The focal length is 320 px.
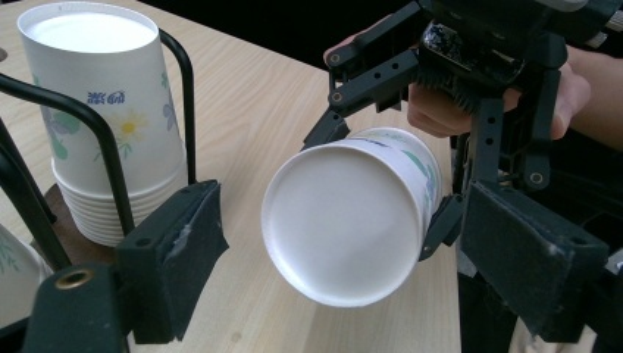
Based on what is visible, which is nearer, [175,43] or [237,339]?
[175,43]

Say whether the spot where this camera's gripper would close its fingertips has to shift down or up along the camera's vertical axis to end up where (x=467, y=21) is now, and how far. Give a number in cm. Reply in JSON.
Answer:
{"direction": "up", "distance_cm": 7.5}

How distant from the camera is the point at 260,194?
0.938ft

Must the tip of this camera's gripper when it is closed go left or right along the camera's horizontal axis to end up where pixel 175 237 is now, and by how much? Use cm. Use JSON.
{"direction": "left", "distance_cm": 4.1}

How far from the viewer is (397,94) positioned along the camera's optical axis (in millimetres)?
177

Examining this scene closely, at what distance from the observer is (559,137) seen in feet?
0.466

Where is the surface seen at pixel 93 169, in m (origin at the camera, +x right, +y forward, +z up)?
(-0.110, 0.160, 0.003)

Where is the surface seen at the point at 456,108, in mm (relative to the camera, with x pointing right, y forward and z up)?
(83, 180, 39)

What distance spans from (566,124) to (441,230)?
74mm

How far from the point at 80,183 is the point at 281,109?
0.255 m

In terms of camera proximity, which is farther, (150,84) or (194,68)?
(194,68)

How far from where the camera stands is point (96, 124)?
0.127 meters

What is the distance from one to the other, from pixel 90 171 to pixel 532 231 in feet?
0.606

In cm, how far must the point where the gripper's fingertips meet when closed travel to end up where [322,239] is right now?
1.7

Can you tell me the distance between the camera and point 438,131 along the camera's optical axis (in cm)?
20.5

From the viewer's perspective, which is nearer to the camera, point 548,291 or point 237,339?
point 548,291

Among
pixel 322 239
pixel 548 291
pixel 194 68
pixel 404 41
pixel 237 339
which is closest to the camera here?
pixel 548 291

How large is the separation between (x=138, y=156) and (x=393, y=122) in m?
0.344

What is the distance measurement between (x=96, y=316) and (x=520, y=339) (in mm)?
352

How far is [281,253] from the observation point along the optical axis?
11.2 centimetres

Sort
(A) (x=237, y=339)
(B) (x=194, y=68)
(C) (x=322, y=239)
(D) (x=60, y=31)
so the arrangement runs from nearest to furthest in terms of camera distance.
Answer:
(C) (x=322, y=239)
(D) (x=60, y=31)
(A) (x=237, y=339)
(B) (x=194, y=68)

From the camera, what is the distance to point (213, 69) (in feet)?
1.367

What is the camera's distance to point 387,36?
0.164 m

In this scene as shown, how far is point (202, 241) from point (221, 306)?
146mm

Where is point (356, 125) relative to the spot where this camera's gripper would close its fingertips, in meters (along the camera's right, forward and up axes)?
(0.048, 0.293, 0.070)

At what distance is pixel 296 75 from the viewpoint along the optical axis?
0.465 metres

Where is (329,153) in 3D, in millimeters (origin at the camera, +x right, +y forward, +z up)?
(6, 102, 7)
